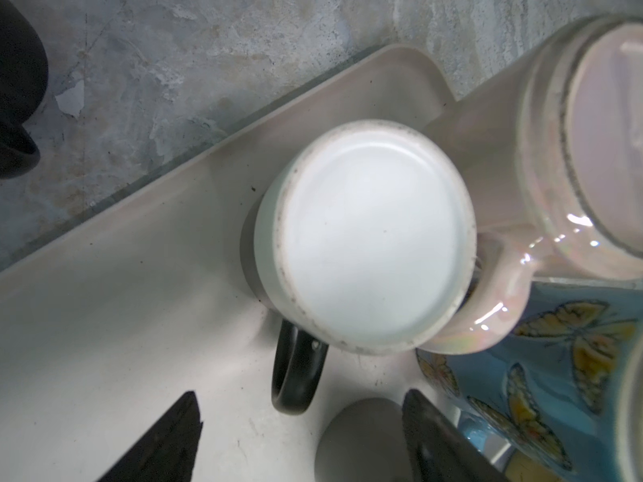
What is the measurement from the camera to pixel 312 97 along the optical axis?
0.180 metres

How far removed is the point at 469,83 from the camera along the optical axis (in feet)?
0.748

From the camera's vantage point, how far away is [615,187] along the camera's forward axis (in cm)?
8.9

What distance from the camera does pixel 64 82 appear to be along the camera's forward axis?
150 millimetres

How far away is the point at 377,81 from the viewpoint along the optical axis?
0.662ft

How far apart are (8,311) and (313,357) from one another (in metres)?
0.168

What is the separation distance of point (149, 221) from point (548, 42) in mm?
193

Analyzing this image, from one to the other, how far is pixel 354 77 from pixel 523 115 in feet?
0.426

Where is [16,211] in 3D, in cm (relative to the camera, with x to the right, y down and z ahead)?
(-17.2, -1.6, 13.9)

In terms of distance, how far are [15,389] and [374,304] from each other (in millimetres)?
197

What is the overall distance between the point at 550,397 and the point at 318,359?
93mm

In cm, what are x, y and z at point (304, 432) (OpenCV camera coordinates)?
(-1.2, 11.8, 17.4)

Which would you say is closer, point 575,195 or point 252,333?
point 575,195

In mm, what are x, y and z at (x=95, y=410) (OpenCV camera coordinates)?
(-129, 90, 141)

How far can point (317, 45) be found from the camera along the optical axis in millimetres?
195

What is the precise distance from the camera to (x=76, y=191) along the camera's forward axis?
0.148 meters

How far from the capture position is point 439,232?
0.292ft

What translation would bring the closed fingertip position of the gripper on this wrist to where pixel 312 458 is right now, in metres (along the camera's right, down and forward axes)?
(0.002, 0.080, 0.082)

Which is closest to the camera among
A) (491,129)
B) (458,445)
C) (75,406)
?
(458,445)

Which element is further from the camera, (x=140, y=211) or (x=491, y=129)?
(x=140, y=211)

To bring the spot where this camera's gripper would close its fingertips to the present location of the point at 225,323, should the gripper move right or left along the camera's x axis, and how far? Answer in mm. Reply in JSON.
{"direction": "left", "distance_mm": 52}

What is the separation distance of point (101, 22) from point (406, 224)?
21.2cm

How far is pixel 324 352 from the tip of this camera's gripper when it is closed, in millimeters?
26

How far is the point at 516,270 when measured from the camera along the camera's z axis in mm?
102

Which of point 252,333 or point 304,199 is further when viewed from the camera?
point 252,333

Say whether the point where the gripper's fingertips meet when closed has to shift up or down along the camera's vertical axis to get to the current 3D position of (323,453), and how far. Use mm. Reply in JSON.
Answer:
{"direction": "down", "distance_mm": 72}

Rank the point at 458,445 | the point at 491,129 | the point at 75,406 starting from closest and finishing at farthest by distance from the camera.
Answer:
the point at 458,445
the point at 491,129
the point at 75,406
